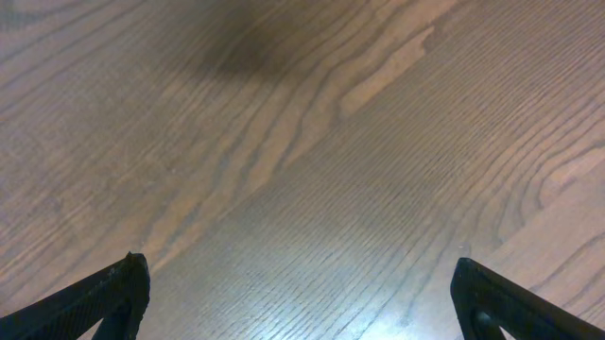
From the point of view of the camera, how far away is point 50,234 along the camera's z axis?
10.76 inches

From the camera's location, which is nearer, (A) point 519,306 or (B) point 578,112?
(A) point 519,306

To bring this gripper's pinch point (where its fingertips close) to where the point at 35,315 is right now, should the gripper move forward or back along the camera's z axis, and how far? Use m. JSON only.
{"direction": "back", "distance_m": 0.036}

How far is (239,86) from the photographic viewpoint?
282 millimetres

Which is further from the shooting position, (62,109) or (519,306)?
(62,109)

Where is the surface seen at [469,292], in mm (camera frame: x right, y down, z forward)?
(48, 35, 86)

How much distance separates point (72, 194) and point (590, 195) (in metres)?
0.476

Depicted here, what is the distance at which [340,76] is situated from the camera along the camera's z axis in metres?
0.283

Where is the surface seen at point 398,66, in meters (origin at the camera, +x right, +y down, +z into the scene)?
(0.092, -0.095, 0.285)

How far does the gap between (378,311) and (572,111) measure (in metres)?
0.260

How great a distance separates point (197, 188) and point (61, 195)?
0.123 m

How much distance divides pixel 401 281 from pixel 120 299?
0.818 ft

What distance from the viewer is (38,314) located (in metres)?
0.060

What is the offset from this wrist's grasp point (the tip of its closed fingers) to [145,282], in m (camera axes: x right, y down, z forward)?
(-0.048, 0.001, 0.001)

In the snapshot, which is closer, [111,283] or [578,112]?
[111,283]

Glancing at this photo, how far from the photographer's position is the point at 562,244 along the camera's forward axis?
280 mm

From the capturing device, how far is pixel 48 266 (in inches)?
10.70

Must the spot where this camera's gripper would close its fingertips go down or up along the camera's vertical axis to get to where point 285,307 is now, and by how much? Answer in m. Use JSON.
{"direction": "down", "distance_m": 0.089}

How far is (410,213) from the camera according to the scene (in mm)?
279

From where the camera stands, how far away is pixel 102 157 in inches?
10.90

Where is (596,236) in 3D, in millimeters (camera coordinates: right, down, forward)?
(274, 63, 281)

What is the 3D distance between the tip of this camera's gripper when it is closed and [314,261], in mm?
188

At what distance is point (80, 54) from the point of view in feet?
0.920

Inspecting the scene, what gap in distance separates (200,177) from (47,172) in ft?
0.457

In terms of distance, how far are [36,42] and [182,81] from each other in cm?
14.0
